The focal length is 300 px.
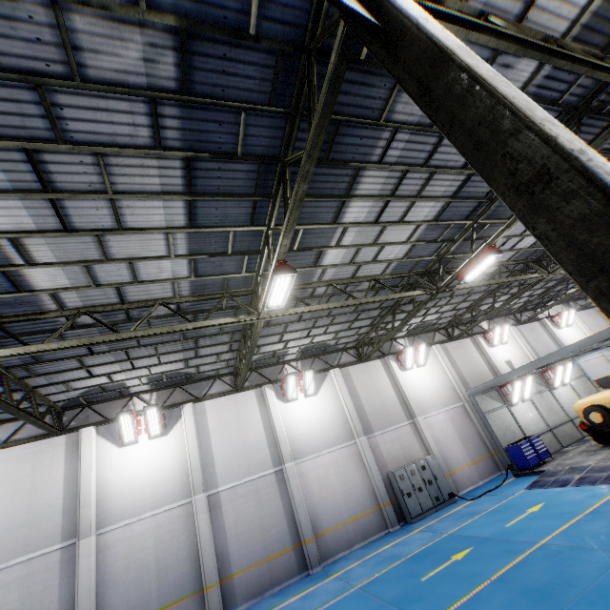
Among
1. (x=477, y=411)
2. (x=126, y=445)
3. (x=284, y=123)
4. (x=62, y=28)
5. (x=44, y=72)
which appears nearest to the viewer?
(x=62, y=28)

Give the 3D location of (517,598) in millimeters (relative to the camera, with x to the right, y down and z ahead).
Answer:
(4405, 6088, 6336)

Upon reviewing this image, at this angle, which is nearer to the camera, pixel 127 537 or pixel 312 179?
pixel 312 179

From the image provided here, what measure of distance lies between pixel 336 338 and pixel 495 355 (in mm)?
13104

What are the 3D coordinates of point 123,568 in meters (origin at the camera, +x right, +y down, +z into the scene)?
(-6.66, 9.66, 11.18)

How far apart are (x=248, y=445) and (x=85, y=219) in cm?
1196

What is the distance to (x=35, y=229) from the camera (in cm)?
600

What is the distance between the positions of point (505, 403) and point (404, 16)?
19.8m

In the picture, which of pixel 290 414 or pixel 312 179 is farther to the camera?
pixel 290 414

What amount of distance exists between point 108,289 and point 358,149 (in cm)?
719

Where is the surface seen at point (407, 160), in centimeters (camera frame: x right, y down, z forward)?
(253, -357, 753)

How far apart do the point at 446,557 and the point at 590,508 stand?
449cm

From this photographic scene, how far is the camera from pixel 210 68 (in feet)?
15.4

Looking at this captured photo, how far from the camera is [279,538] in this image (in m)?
12.9

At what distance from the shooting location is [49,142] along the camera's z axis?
189 inches

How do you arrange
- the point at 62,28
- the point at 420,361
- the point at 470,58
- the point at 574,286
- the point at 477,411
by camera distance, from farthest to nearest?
1. the point at 574,286
2. the point at 420,361
3. the point at 477,411
4. the point at 62,28
5. the point at 470,58

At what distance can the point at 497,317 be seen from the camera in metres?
24.2

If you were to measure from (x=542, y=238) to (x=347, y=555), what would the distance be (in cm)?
1575

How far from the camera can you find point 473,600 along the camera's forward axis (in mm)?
6781

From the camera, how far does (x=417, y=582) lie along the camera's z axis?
8.48 m

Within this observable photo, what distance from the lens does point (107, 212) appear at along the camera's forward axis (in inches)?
243

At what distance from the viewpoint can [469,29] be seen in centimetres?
426
